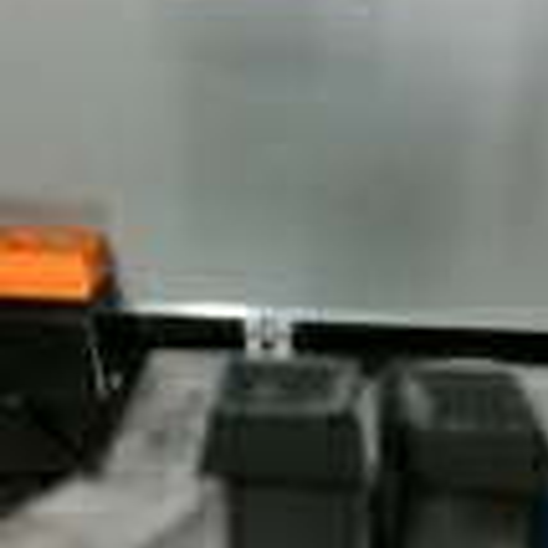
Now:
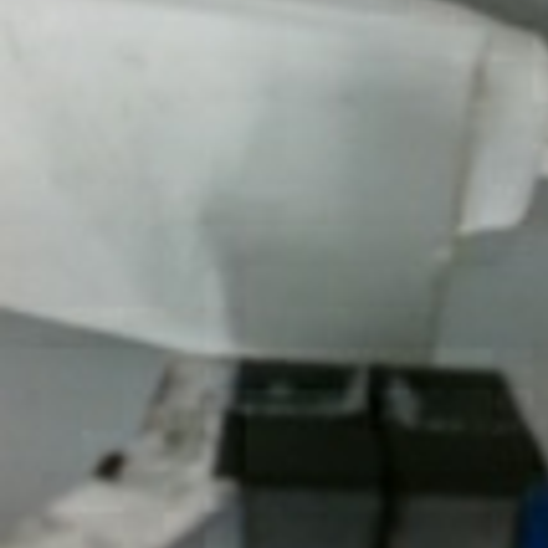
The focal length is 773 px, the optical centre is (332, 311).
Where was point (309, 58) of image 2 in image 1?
out of view
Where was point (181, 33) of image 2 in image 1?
out of view
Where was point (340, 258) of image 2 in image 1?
out of view
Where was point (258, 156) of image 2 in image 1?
out of view
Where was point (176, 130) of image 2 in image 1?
out of view
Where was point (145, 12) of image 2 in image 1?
out of view
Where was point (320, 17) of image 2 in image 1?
out of view
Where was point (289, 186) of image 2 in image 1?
out of view
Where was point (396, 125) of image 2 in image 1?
out of view
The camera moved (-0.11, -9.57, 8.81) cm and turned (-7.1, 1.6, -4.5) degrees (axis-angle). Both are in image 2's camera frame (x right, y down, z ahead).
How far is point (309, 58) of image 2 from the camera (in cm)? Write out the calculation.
Same point in image 1: out of view, so can't triangulate
Depth ~ 5.4 cm
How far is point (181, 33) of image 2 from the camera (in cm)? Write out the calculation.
Same point in image 1: out of view, so can't triangulate
Depth ~ 5.3 cm
